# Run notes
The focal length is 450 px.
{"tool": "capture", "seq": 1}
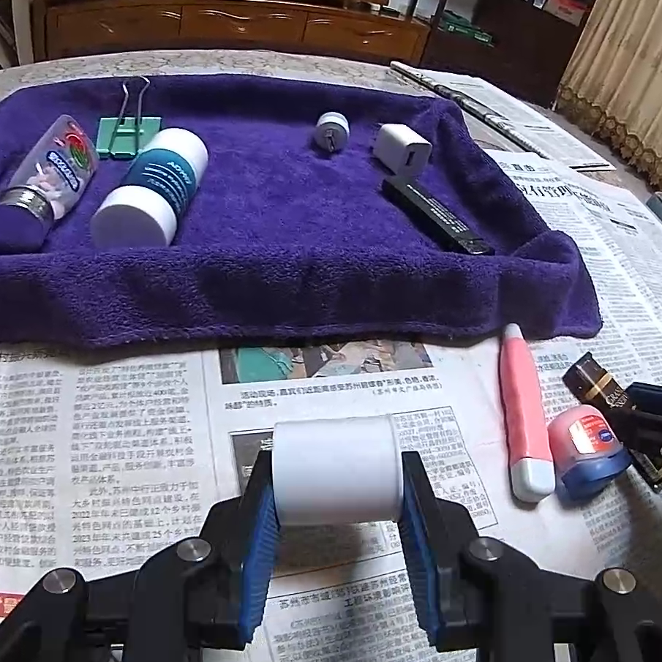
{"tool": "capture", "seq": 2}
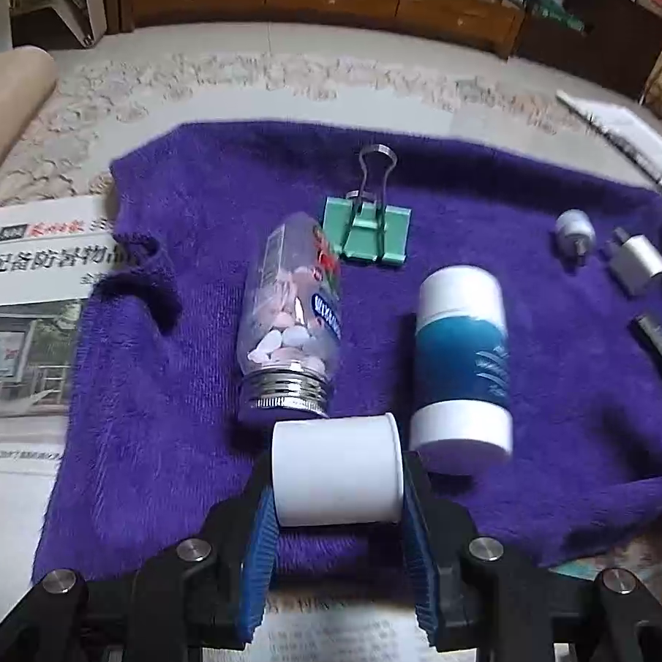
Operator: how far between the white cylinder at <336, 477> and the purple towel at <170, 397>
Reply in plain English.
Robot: About 7.4 cm apart.
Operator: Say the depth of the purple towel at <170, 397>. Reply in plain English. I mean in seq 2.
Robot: Close to 14.7 cm.
